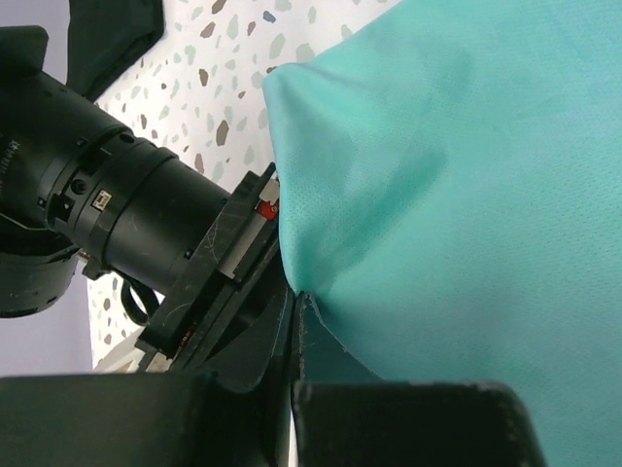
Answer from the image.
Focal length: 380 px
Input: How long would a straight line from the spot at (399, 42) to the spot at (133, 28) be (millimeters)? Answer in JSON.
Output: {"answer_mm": 328}
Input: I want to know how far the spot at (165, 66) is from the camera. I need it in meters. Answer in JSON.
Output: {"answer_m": 0.37}
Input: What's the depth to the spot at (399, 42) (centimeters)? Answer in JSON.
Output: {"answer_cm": 17}
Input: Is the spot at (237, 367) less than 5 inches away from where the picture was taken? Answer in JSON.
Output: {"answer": true}
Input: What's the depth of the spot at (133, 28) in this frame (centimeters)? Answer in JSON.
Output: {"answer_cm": 38}
